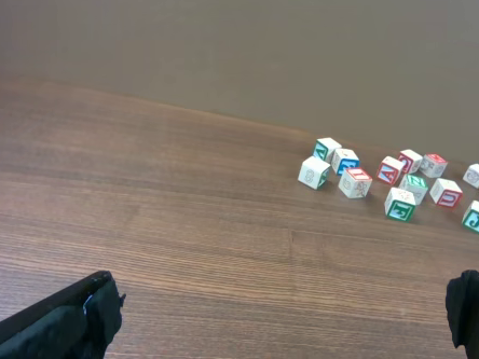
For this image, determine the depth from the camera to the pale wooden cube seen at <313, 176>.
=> 18.4 in
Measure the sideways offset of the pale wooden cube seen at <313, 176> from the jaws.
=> 1.2 in to the right
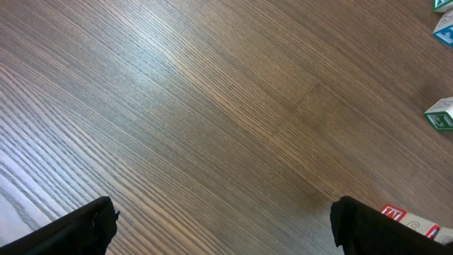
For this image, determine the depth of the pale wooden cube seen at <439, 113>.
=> 10.7 in
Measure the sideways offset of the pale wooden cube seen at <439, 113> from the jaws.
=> 10.0 in to the right
